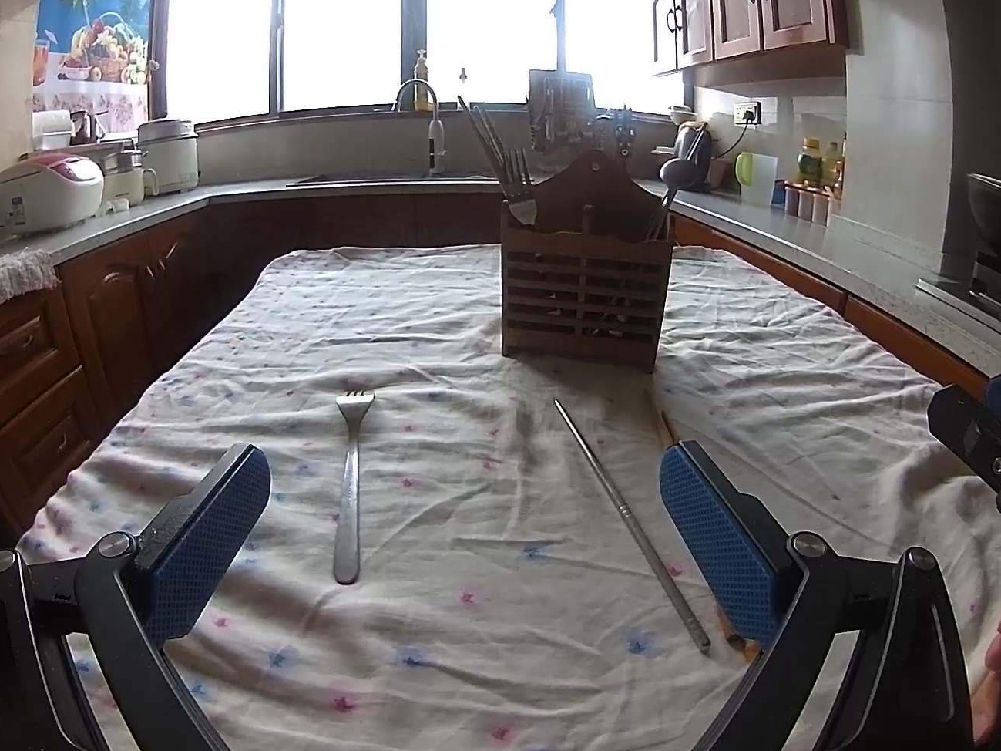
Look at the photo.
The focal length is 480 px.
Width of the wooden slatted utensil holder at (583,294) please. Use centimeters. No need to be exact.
roughly 14 cm
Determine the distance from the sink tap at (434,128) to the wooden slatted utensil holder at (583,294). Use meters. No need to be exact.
roughly 1.52 m
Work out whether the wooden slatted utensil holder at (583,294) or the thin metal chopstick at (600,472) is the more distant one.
the wooden slatted utensil holder
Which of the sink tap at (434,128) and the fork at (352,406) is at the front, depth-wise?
the fork
